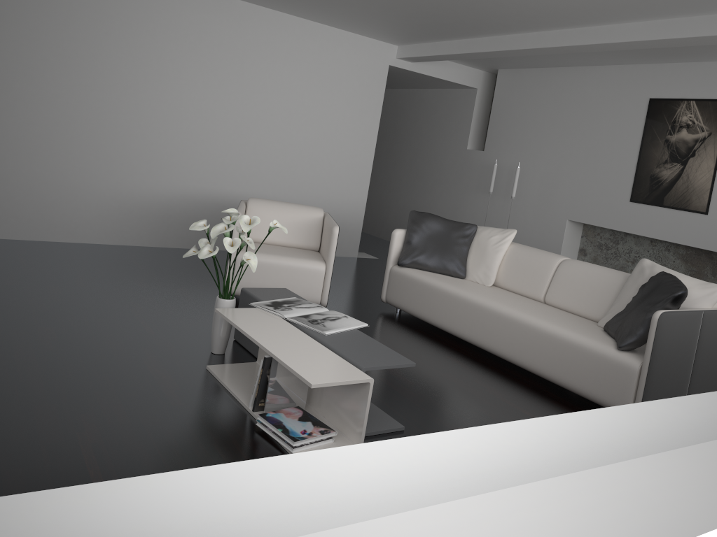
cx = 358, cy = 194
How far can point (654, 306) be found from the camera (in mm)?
3303

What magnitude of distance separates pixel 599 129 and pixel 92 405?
539 centimetres

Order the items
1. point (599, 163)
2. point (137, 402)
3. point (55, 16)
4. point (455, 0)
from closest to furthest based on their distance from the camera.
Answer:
1. point (137, 402)
2. point (455, 0)
3. point (55, 16)
4. point (599, 163)

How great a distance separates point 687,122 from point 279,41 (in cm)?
395

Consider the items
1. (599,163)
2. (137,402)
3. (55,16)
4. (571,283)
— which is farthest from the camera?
(599,163)

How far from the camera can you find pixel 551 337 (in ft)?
11.9

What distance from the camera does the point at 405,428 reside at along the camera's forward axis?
282 cm

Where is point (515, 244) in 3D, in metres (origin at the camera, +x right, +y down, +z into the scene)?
(1.23, 0.39, 4.81)

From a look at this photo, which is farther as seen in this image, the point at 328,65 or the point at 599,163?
the point at 328,65

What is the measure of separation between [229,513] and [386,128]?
29.5 feet

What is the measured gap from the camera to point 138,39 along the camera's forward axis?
18.3 feet

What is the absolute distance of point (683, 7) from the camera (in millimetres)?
4064

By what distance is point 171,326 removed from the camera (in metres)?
3.69

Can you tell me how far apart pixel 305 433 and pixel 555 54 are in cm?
490

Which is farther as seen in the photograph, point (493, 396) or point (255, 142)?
point (255, 142)

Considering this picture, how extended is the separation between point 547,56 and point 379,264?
287cm

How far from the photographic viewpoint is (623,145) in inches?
238

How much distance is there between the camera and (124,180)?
570cm

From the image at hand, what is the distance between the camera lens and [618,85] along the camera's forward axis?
6.16m

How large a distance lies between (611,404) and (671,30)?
8.71ft

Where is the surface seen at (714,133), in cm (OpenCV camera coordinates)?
(308, -53, 533)

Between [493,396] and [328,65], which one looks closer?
[493,396]

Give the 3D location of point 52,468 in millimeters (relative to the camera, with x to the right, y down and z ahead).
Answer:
(-1023, 917, 2064)
